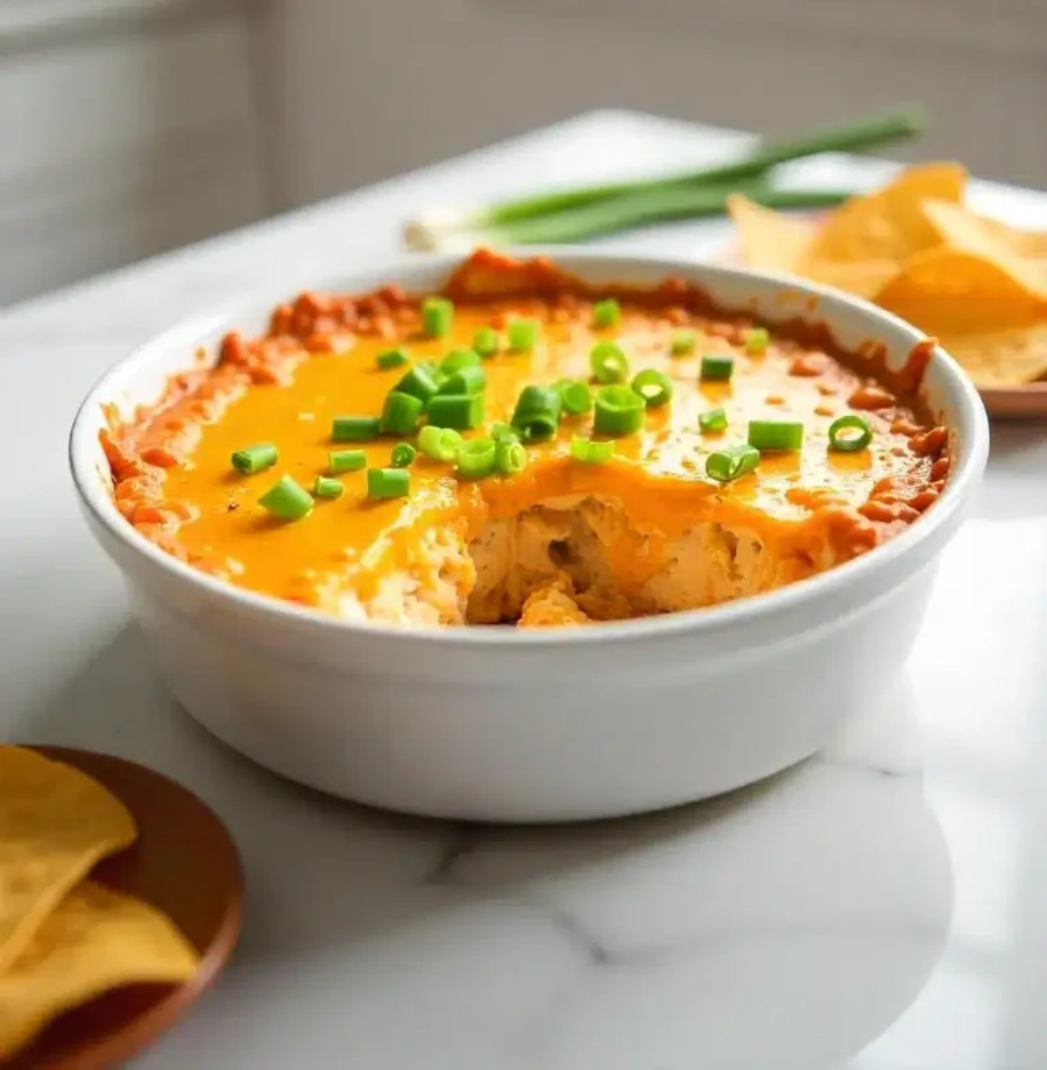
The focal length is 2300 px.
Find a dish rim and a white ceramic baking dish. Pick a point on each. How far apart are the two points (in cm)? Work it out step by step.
Dish rim: pixel (491, 634), depth ≈ 44.9 cm
White ceramic baking dish: pixel (540, 679), depth ≈ 45.0 cm
Difference in the image plane ≈ 1.3 cm
Depth difference = 45.0 − 44.9 = 0.1 cm
Distance = √(difference in the image plane² + depth difference²) = √(1.3² + 0.1²) = 1.3 cm
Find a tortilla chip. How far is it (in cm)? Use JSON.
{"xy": [888, 218], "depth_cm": 71.4}
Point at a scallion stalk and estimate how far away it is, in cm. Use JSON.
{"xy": [704, 177], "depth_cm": 81.6}
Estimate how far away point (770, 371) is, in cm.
61.2
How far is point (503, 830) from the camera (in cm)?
49.0
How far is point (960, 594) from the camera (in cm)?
57.2
